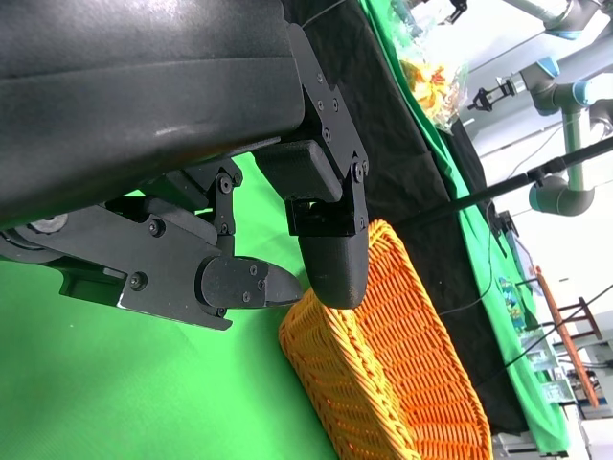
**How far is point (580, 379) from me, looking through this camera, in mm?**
Roughly 955 millimeters.

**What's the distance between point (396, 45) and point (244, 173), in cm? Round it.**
Roughly 58 centimeters.

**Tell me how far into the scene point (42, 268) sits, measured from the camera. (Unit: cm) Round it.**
Roughly 20 centimeters.

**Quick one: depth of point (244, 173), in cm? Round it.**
Roughly 36 centimeters.

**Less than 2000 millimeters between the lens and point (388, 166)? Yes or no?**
Yes.

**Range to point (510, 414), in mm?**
Roughly 888 millimeters.

